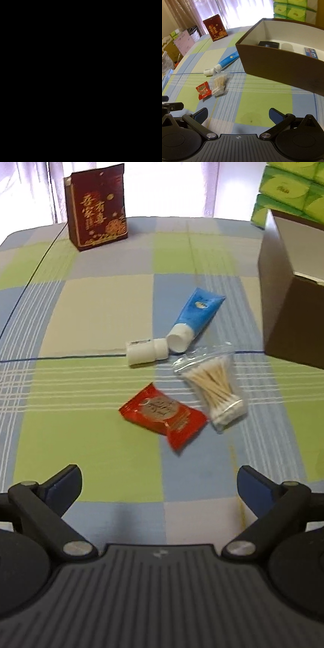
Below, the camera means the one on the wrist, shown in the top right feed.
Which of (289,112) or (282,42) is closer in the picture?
(289,112)

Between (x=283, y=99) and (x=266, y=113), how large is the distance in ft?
0.19

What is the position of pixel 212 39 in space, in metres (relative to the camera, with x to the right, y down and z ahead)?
(-0.194, -0.269, 0.535)

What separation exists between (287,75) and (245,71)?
0.458ft

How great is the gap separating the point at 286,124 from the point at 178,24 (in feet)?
7.04

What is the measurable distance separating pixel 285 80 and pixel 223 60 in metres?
0.24

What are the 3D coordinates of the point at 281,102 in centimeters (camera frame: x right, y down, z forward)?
(10.4, 5.5, 22.8)

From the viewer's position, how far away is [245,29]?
0.56 metres

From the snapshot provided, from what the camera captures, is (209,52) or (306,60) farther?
(209,52)

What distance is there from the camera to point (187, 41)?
1.13 m

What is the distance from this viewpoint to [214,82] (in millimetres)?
309

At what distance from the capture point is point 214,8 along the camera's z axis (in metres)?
1.07

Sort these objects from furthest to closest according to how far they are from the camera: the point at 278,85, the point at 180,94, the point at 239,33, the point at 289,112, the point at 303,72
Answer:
the point at 239,33
the point at 180,94
the point at 278,85
the point at 289,112
the point at 303,72

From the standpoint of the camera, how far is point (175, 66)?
0.95 metres

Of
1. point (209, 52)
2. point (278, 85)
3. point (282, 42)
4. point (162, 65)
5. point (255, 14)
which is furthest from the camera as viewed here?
point (255, 14)

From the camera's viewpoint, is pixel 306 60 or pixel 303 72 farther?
pixel 303 72

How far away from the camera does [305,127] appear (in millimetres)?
56

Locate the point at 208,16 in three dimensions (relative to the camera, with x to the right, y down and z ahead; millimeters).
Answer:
(-541, -1075, 1192)

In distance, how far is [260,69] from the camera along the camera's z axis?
0.866ft

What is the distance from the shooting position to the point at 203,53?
19.39 inches

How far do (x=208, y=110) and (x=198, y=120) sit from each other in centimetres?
18.2

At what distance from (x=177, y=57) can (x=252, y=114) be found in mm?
1273

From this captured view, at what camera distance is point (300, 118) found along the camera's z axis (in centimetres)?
7.7
